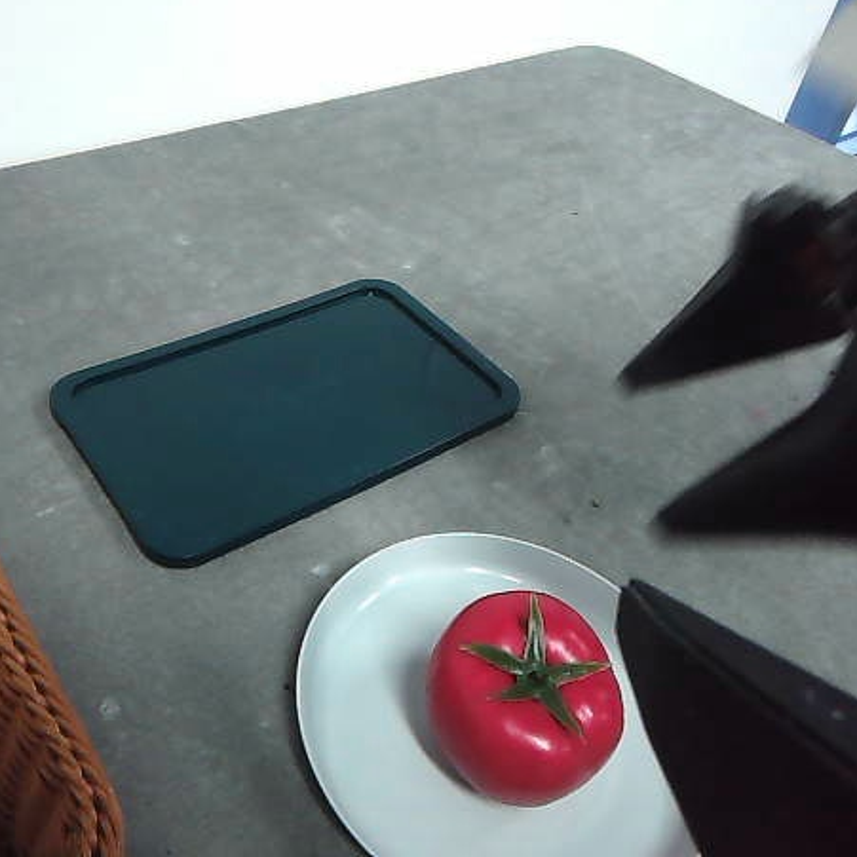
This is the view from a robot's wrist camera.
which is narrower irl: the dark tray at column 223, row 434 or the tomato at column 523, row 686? tomato
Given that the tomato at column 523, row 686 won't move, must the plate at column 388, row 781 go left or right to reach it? right
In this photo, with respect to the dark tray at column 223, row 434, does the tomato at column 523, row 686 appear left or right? right
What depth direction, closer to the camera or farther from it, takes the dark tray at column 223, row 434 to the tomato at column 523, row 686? closer
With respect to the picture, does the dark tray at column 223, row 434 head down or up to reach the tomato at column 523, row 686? down
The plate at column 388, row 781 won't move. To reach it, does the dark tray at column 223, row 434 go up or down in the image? down
